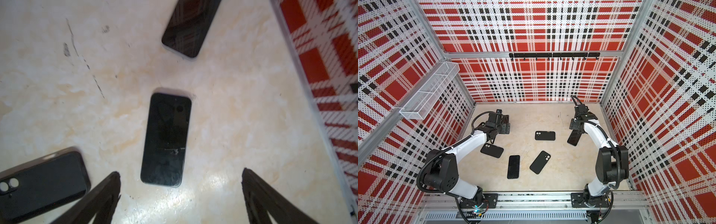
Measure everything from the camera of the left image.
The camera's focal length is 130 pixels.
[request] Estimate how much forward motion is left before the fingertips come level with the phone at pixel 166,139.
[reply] Still 0.110 m.
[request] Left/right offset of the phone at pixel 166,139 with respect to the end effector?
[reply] 0.023 m left, approximately.
